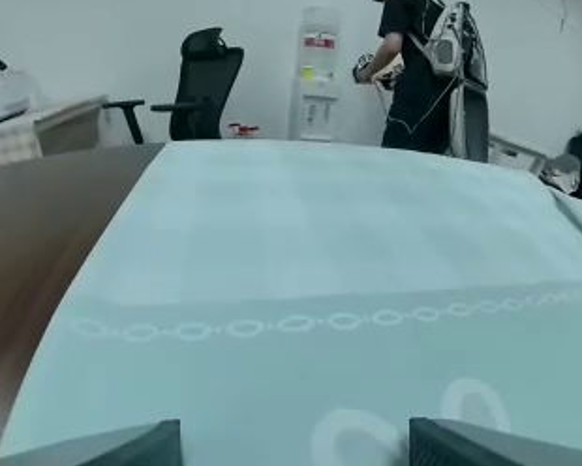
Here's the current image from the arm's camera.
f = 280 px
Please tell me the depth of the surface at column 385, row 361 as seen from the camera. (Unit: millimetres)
~129 millimetres
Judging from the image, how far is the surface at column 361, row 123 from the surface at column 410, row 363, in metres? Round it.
~2.37 metres
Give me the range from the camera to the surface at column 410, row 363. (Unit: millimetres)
~129 millimetres
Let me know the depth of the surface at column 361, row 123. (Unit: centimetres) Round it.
~224 centimetres
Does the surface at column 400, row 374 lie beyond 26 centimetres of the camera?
Nope
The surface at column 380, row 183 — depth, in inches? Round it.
~14 inches
